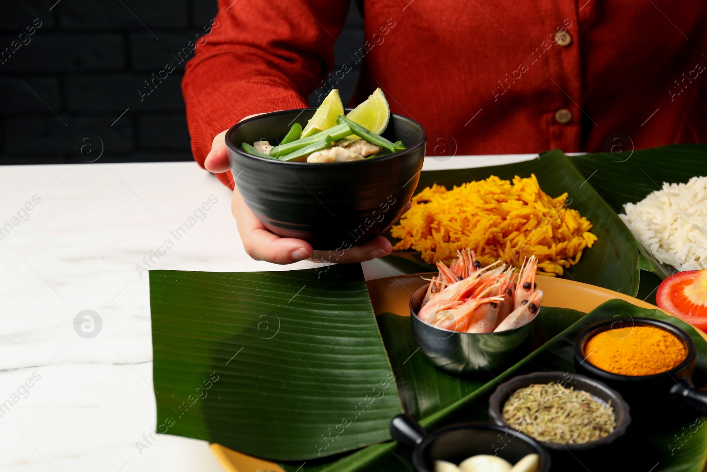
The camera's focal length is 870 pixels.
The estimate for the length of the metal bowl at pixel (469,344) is 74 mm.
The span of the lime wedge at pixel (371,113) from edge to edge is 25 mm.
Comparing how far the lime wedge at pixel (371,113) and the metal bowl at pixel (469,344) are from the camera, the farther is the lime wedge.
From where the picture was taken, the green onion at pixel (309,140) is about 597 mm away.
